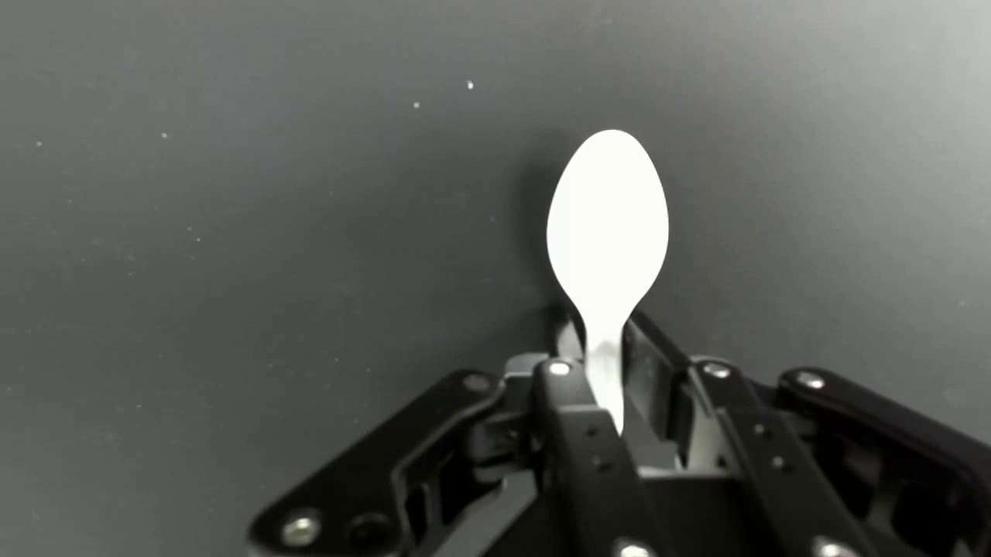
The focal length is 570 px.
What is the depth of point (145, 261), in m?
0.17
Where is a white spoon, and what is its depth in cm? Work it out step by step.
Pixel: (607, 219)
Edge pixels: (551, 265), (648, 288)
Size in pixels = sqrt((648 - 551)**2 + (288 - 265)**2) = 100 px
Real size ~ 2.8 cm
Depth = focal length * real size / size in pixels = 570 * 2.8 / 100 = 16.0 cm
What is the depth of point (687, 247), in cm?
16.5
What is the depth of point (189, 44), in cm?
15.1
